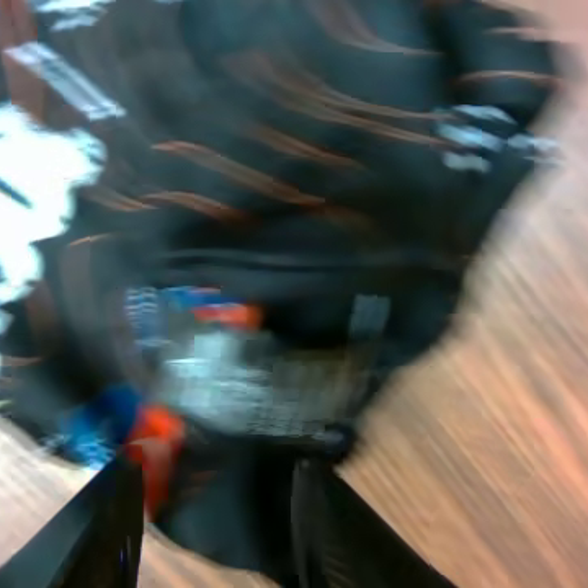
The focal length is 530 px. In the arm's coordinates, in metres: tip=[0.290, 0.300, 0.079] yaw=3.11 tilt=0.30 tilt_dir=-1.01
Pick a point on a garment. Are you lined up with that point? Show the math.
Garment: pixel (48, 160)
Where the gripper would land: (249, 383)
Offset right in the picture: about -0.058 m
Offset up in the picture: about 0.061 m
Picture right, in the arm's axes = (cos(yaw), sin(yaw)) = (cos(3.11), sin(3.11)) = (-1.000, 0.032)
Picture up, in the arm's axes = (-sin(yaw), cos(yaw)) = (-0.032, -1.000)
Move = offset right * picture right + offset up * picture up = -0.058 * (-1.000, 0.032) + 0.061 * (-0.032, -1.000) = (0.056, -0.063) m
Goal = tip + move = (0.290, 0.300) + (0.056, -0.063) = (0.346, 0.237) m
Length of the move = sqrt(0.056^2 + (-0.063)^2) = 0.084 m
Lined up (within 0.02 m)? 0.084 >= 0.02, so no
